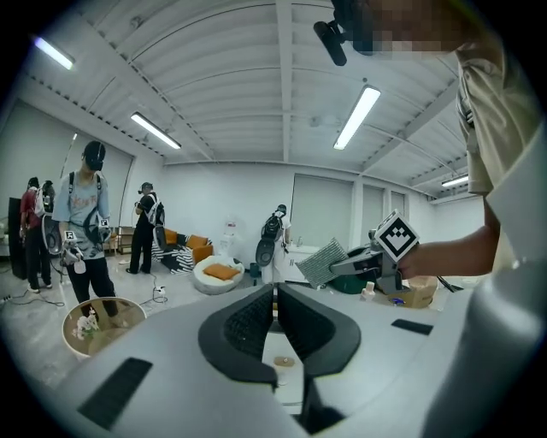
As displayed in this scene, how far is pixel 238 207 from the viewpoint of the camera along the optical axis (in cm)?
303.8

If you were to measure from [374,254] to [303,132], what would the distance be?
2.47m

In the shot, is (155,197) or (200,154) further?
(200,154)

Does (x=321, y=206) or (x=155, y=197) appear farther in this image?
(x=321, y=206)

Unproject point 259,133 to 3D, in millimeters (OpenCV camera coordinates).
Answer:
(-254, -1656, 2208)

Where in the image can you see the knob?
(282,363)

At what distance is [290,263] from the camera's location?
7.887 ft

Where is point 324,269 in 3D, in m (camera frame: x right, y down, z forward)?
(0.128, 0.122, 0.297)

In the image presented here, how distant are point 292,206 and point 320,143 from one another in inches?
59.88

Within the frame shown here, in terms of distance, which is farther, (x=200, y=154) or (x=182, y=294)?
(x=200, y=154)

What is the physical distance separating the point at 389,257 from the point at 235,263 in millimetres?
2524

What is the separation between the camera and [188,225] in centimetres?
309.4

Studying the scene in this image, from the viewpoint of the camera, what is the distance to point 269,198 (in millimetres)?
3016

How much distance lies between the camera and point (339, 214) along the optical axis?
3.00 meters

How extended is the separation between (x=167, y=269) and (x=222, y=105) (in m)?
3.22

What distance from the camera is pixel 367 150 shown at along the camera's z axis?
2.11 metres

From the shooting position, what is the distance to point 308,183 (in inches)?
121.61

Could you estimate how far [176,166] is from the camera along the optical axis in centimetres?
325.3
